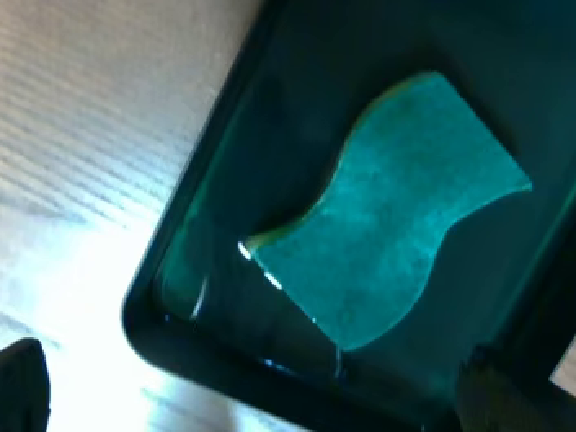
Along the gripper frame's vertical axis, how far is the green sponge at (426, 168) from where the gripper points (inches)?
1.0 down
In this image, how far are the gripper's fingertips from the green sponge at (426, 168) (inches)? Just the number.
6.5
